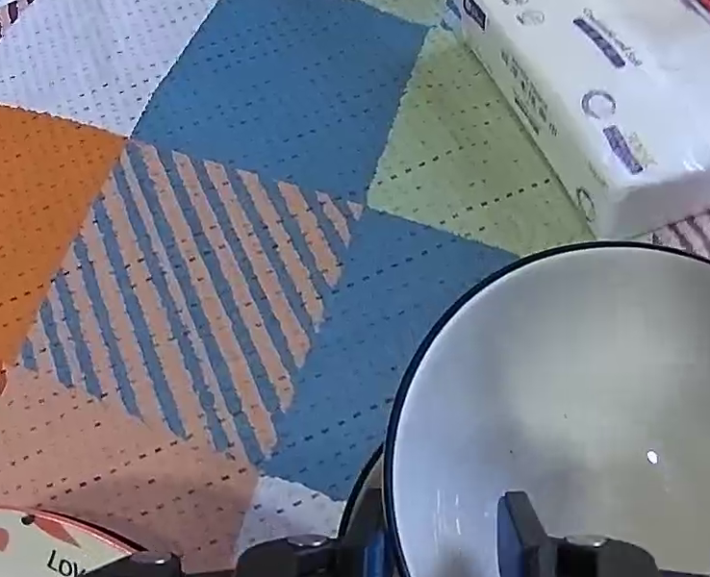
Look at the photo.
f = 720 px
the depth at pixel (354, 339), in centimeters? It's roughly 27.9 centimeters from the lens.
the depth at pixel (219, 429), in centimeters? It's roughly 26.4 centimeters from the lens.
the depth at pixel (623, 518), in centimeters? It's roughly 16.1 centimeters from the lens.
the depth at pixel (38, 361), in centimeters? It's roughly 27.9 centimeters from the lens.
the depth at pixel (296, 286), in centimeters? It's roughly 29.1 centimeters from the lens.
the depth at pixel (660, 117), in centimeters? It's roughly 26.5 centimeters from the lens.
